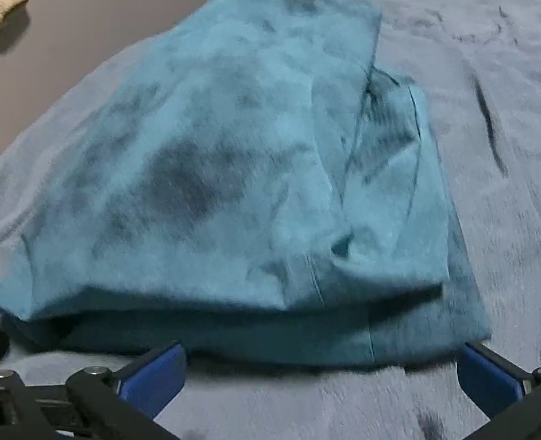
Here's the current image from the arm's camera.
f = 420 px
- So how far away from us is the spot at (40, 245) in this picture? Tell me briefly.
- I'd estimate 9.6 in.
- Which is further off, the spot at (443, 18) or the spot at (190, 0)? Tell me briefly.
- The spot at (190, 0) is further away.
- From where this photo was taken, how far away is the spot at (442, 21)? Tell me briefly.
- Its depth is about 20.0 in.
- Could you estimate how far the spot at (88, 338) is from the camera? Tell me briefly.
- 9.3 in.
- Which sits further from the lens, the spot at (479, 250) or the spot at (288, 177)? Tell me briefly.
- The spot at (479, 250) lies farther out.
